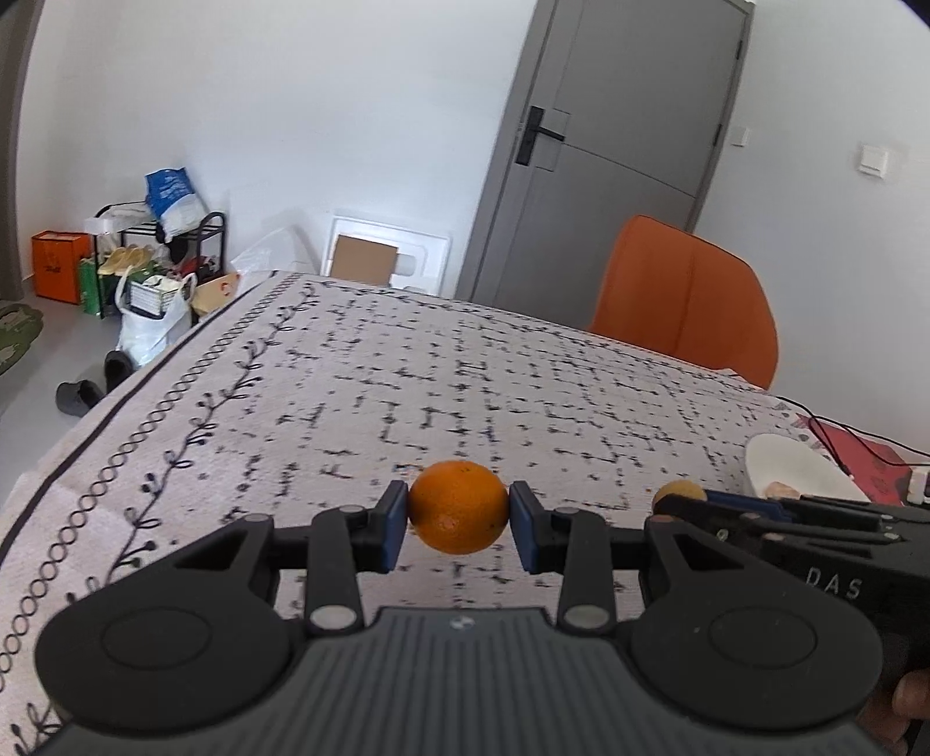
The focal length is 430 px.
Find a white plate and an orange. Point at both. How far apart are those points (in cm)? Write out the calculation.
White plate: pixel (773, 457), depth ≈ 30.2 cm
Orange: pixel (457, 505), depth ≈ 13.5 cm
Gap in the image plane ≈ 27.3 cm
Depth gap = 30.2 − 13.5 = 16.7 cm
Distance = √(gap in the image plane² + depth gap²) = √(27.3² + 16.7²) = 32.0 cm
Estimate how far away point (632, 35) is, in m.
1.123
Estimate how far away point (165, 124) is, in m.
1.245
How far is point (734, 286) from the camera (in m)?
0.747
